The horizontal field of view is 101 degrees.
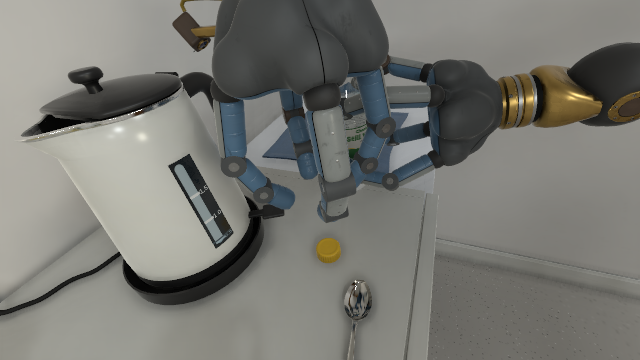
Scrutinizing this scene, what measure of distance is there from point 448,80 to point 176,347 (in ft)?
1.289

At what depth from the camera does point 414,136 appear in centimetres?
39.7

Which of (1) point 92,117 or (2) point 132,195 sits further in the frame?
(2) point 132,195

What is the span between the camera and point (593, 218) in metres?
0.884

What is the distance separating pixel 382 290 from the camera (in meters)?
0.293

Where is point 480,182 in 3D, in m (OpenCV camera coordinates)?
(0.581, 0.009, 0.956)

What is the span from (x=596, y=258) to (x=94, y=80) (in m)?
1.462

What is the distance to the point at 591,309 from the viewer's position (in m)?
0.981

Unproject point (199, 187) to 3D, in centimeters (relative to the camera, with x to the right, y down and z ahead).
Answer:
(-12.3, 0.8, 26.9)

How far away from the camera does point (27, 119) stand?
33.8 cm

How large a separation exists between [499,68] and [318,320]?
0.818 metres

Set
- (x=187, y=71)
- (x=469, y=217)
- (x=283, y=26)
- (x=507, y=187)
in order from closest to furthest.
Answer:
(x=283, y=26)
(x=187, y=71)
(x=507, y=187)
(x=469, y=217)

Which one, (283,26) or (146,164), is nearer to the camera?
(283,26)

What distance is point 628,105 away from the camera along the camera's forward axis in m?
0.249

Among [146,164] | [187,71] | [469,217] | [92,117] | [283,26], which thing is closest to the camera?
[283,26]

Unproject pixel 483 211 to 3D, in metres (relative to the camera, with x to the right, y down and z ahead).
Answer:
(0.633, 0.122, 1.023)

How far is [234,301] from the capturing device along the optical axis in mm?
301

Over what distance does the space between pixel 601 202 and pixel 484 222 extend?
33.5cm

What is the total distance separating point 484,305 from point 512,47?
91.6cm

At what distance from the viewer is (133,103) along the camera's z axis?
0.698 ft

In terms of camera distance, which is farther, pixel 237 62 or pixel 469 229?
pixel 469 229

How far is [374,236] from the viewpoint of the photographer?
35.4 centimetres

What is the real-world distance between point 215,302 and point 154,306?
0.073m
